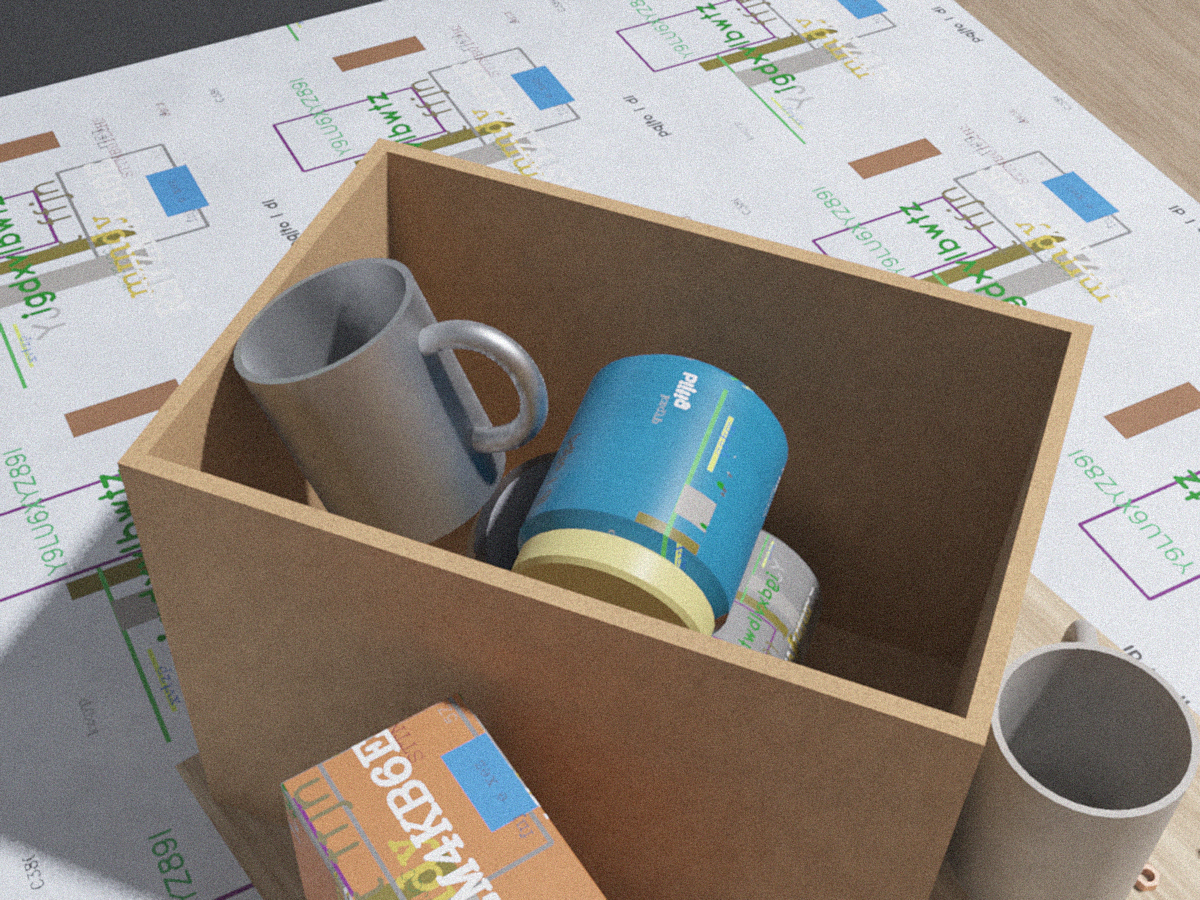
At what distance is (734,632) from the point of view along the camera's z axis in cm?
68.0

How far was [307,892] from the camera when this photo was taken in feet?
1.92

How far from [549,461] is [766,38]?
57.2 cm

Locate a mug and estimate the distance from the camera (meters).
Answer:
(1083, 755), 0.711 meters

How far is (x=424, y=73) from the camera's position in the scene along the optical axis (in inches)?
43.17

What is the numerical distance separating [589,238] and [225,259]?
36.6 cm

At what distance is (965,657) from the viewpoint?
30.09 inches

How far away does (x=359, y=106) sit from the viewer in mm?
1069

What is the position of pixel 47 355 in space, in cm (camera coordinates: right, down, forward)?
(-30.7, -5.3, 90.3)

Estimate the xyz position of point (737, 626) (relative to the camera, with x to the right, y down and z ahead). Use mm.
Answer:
(58, 74, 683)

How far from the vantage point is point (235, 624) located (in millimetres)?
601

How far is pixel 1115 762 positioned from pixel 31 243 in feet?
2.21

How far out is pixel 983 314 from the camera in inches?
24.44

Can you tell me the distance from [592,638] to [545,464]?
0.15m

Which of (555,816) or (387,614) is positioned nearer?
(387,614)

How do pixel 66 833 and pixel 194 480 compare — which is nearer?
pixel 194 480

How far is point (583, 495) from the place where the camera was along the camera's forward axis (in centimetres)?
57.5

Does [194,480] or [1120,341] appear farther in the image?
[1120,341]
